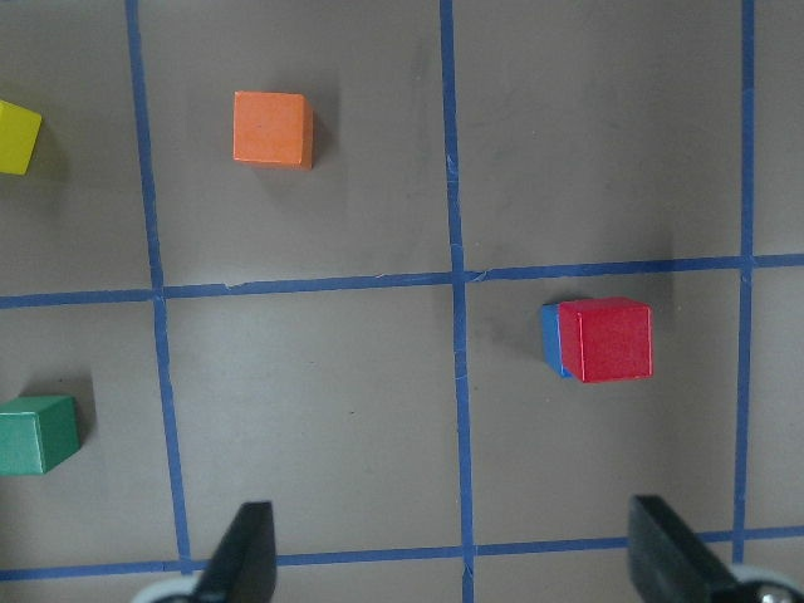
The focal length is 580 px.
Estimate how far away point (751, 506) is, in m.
0.504
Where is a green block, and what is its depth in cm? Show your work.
Location: (38, 423)
Edges: (40, 397), (40, 474)
Apparent size = 474 − 397 = 77 px
Physical size ≈ 6.3 cm
Distance = focal length × physical size ÷ apparent size = 580 × 6.3 ÷ 77 = 47.5 cm
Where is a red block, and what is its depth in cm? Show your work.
Location: (607, 333)
Edges: (562, 343), (651, 336)
Apparent size = √((651 − 562)² + (343 − 336)²) = 89 px
Physical size ≈ 6.0 cm
Distance = focal length × physical size ÷ apparent size = 580 × 6.0 ÷ 89 = 39.1 cm
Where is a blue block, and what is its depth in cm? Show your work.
Location: (550, 336)
Edges: (545, 305), (560, 376)
Apparent size = √((560 − 545)² + (376 − 305)²) = 73 px
Physical size ≈ 5.9 cm
Distance = focal length × physical size ÷ apparent size = 580 × 5.9 ÷ 73 = 46.9 cm
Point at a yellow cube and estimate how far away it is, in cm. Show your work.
Location: (20, 124)
Edges: (20, 107), (20, 173)
Apparent size = 173 − 107 = 66 px
Physical size ≈ 5.1 cm
Distance = focal length × physical size ÷ apparent size = 580 × 5.1 ÷ 66 = 44.8 cm
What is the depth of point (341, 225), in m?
0.471
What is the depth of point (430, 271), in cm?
47.6
